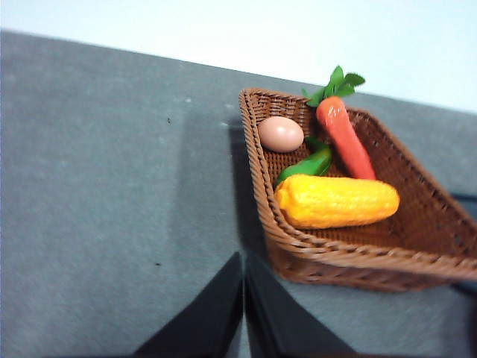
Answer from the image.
The pinkish-tan egg or the yellow-orange corn: which is closer to the fingertips of the gripper?

the yellow-orange corn

Which way do we move the red-orange carrot to line it up with the gripper, right or left in the photo?

left

with the yellow-orange corn as reference, is the red-orange carrot up or down in the image

up

to bring the red-orange carrot to the brown wicker basket at (257,175), closer to camera or farther from camera?

closer

Toward the red-orange carrot: must the brown wicker basket at (257,175) shift left or right in the frame?

right

